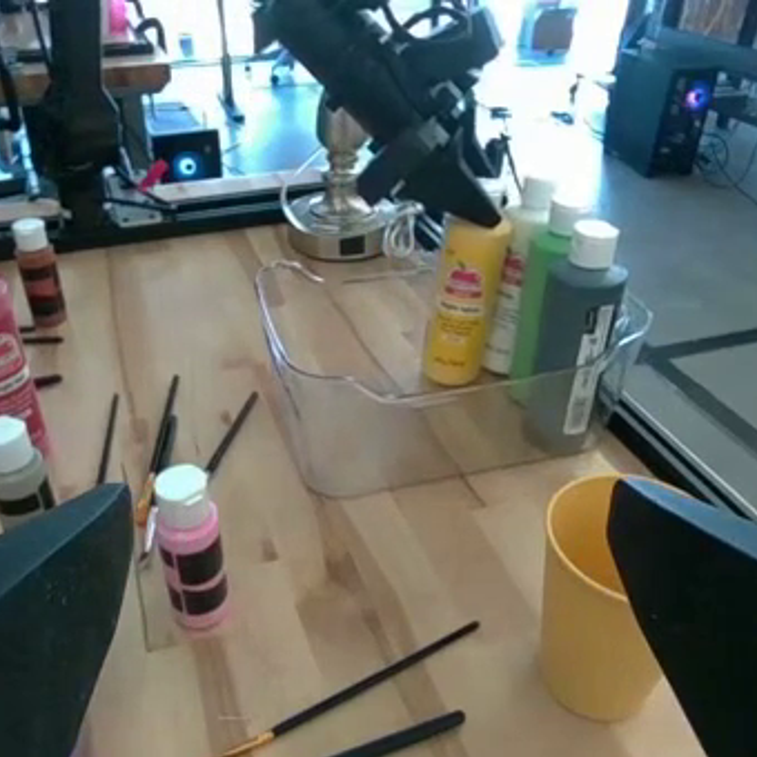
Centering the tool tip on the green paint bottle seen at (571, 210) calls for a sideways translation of 6.1 in right.
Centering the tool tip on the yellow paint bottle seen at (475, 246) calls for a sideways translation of 3.9 in right.
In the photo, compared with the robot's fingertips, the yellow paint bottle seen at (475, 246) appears higher.
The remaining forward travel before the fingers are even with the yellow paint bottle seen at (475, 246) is 16.9 in.
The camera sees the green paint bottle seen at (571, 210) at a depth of 19.1 in.
